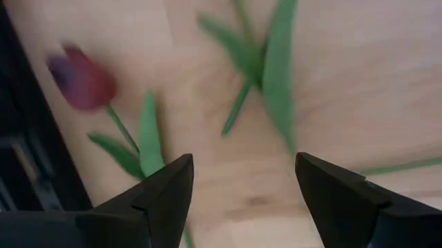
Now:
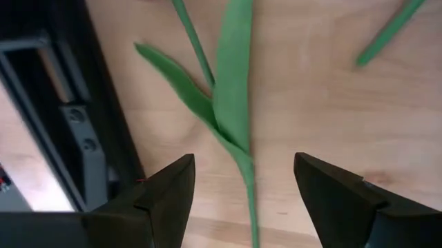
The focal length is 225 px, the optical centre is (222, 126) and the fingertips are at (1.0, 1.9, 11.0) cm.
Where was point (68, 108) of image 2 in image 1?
[37, 185]
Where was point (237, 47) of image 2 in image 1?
[152, 133]
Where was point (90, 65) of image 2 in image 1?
[54, 151]
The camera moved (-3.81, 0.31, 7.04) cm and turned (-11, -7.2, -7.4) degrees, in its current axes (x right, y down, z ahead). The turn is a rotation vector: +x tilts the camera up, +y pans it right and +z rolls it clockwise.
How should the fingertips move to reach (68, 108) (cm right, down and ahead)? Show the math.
Match in image 1: (37, 185)
Lens distortion: small, but there's too little parallax to triangulate reliably
Depth by eye ≈ 13.7 cm
Right of the camera = (x − centre x) × depth / focal length = (68 − 222) × 13.7 / 225 = -9.4 cm
Down from the camera = (y − centre y) × depth / focal length = (108 − 126) × 13.7 / 225 = -1.1 cm
Offset = (right, down, depth) − fingertips = (-9.4, -1.1, 13.7) − (1.0, 1.9, 11.0) = (-10.4, -3.0, 2.7) cm
If I closed now, would that point be between the fingertips? no
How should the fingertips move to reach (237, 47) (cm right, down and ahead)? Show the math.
Match in image 1: (152, 133)
Lens distortion: small
With the camera's turn undone = (152, 133) rotated by (11, 7.2, 7.4) degrees = (184, 83)
Disparity in x = 184 − 237 = -53 px
Pixels from centre = 184 − 222 = -38 px
Depth = (focal length × move right − pixels from centre × move ahead) / disparity = (225 × (-3.81) − (-38) × 7.04) / (-53) = (-857.25 − (-267.52)) / (-53) = -589.73 / (-53) = 11.1 cm
Right of the camera = (x − centre x) × depth / focal length = (237 − 222) × 11.1 / 225 = 0.7 cm
Down from the camera = (y − centre y) × depth / focal length = (47 − 126) × 11.1 / 225 = -3.9 cm
Offset = (right, down, depth) − fingertips = (0.7, -3.9, 11.1) − (1.0, 1.9, 11.0) = (-0.3, -5.8, 0.1) cm
If I closed now, would that point be between the fingertips? no
